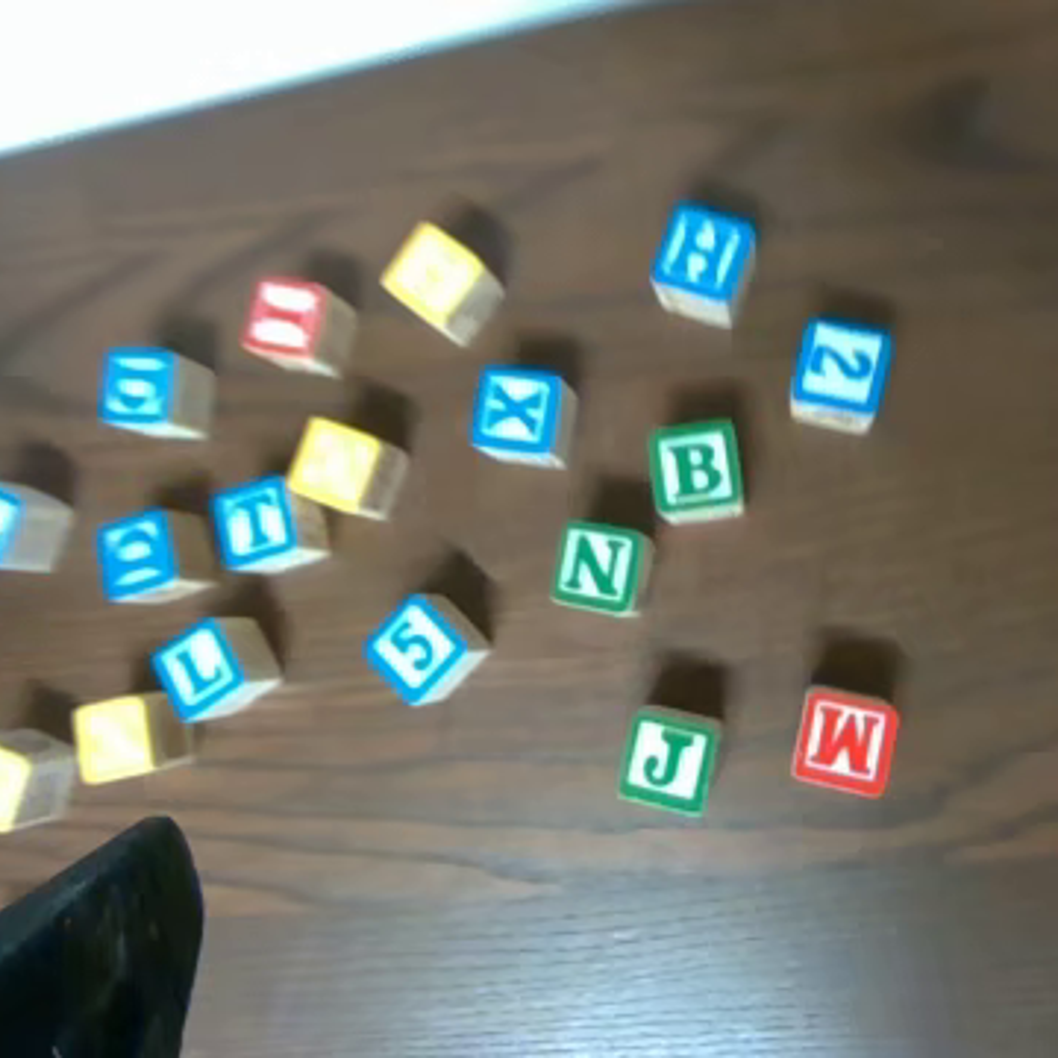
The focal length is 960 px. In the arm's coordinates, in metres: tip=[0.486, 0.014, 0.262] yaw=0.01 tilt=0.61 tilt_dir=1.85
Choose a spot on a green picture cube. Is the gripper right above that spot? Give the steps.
Green picture cube: pixel (668, 762)
Spot straight below the gripper: (740, 731)
Offset right in the picture ≈ -0.023 m
Offset up in the picture ≈ -0.009 m
Picture right, in the arm's axes = (cos(yaw), sin(yaw)) = (cos(0.01), sin(0.01)) = (1.000, 0.010)
Picture up, in the arm's axes = (-sin(yaw), cos(yaw)) = (-0.010, 1.000)
Move = offset right × picture right + offset up × picture up = -0.023 × (1.000, 0.010) + (-0.009) × (-0.010, 1.000) = (-0.023, -0.009) m
Goal = tip + move = (0.486, 0.014) + (-0.023, -0.009) = (0.463, 0.005) m
Length of the move = √((-0.023)² + (-0.009)²) = 0.025 m
Lined up (within 0.02 m)? 0.025 ≥ 0.02, so no
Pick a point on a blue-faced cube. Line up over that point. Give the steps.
Blue-faced cube: pixel (427, 645)
Spot straight below the gripper: (740, 731)
Offset right in the picture ≈ -0.111 m
Offset up in the picture ≈ 0.031 m
Picture right, in the arm's axes = (cos(yaw), sin(yaw)) = (cos(0.01), sin(0.01)) = (1.000, 0.010)
Picture up, in the arm's axes = (-sin(yaw), cos(yaw)) = (-0.010, 1.000)
Move = offset right × picture right + offset up × picture up = -0.111 × (1.000, 0.010) + 0.031 × (-0.010, 1.000) = (-0.111, 0.030) m
Goal = tip + move = (0.486, 0.014) + (-0.111, 0.030) = (0.375, 0.044) m
Length of the move = √((-0.111)² + 0.030²) = 0.115 m
Lined up to begin with (within 0.02 m)? 0.115 ≥ 0.02, so no
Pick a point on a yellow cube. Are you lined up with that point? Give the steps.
Yellow cube: pixel (442, 280)
Spot straight below the gripper: (740, 731)
Offset right in the picture ≈ -0.107 m
Offset up in the picture ≈ 0.167 m
Picture right, in the arm's axes = (cos(yaw), sin(yaw)) = (cos(0.01), sin(0.01)) = (1.000, 0.010)
Picture up, in the arm's axes = (-sin(yaw), cos(yaw)) = (-0.010, 1.000)
Move = offset right × picture right + offset up × picture up = -0.107 × (1.000, 0.010) + 0.167 × (-0.010, 1.000) = (-0.109, 0.166) m
Goal = tip + move = (0.486, 0.014) + (-0.109, 0.166) = (0.377, 0.180) m
Length of the move = √((-0.109)² + 0.166²) = 0.199 m
Lined up (within 0.02 m)? 0.199 ≥ 0.02, so no
